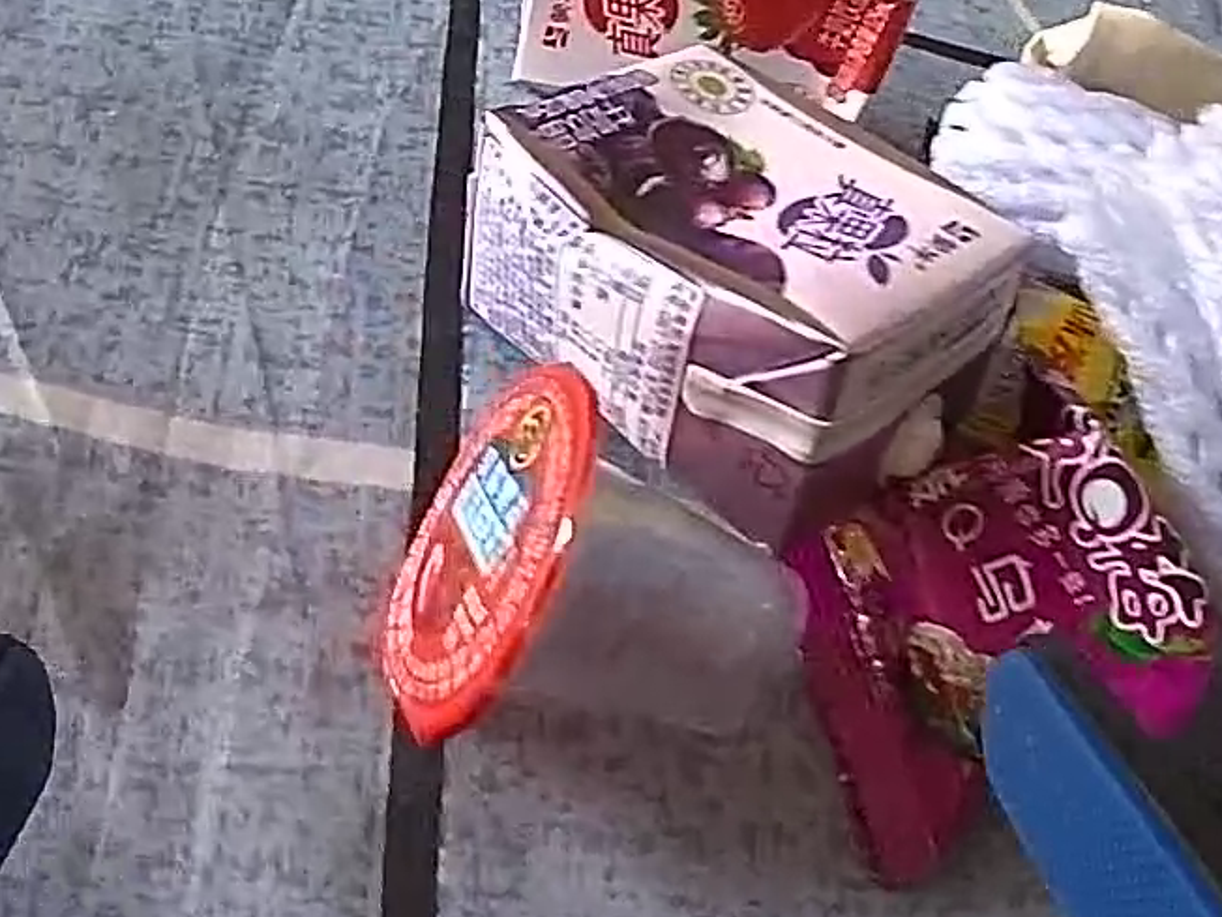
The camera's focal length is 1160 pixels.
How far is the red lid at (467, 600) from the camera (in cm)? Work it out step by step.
Physical span: about 4.6 cm
Edge pixels: (403, 729), (580, 375)
Span in pixels = sqrt((580 - 403)^2 + (729 - 375)^2) = 396 px
Distance = focal length * physical span / span in pixels = 1160 * 4.6 / 396 = 13.5 cm
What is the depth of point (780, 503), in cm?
14.5
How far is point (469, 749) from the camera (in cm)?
13.8
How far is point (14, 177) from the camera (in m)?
0.183
